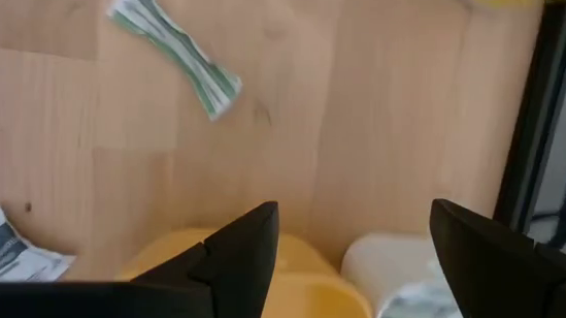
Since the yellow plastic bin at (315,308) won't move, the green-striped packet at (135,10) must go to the right in the image to meet it.
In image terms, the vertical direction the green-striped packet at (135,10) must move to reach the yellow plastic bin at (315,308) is down.
